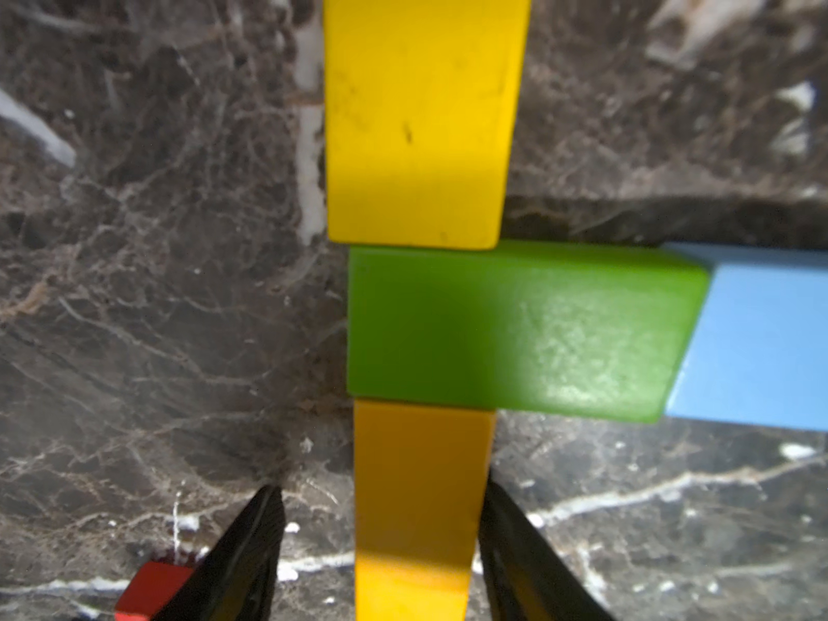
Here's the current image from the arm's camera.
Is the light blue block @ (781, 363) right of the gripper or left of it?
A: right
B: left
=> A
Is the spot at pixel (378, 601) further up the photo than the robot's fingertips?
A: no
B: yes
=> A
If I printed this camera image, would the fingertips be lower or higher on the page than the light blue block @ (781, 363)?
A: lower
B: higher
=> A
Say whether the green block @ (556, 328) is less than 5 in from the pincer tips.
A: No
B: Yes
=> B
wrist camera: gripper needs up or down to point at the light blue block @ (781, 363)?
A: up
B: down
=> A
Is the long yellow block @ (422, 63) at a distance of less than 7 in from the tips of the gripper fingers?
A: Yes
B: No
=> A
